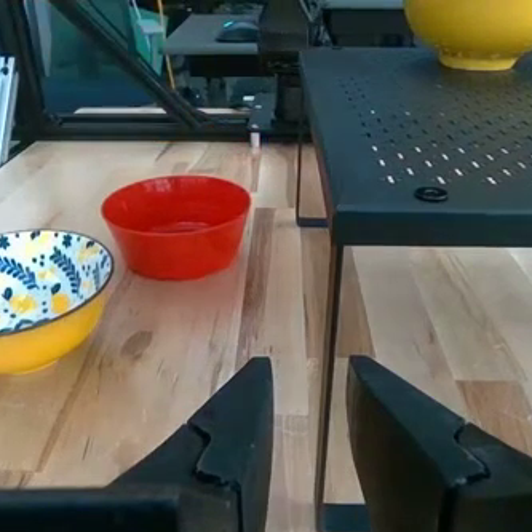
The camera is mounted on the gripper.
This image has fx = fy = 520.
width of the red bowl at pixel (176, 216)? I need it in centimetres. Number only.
10.0
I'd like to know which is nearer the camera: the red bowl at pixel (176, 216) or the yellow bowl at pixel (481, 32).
yellow bowl
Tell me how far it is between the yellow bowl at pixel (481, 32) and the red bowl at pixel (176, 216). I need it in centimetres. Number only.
27.6
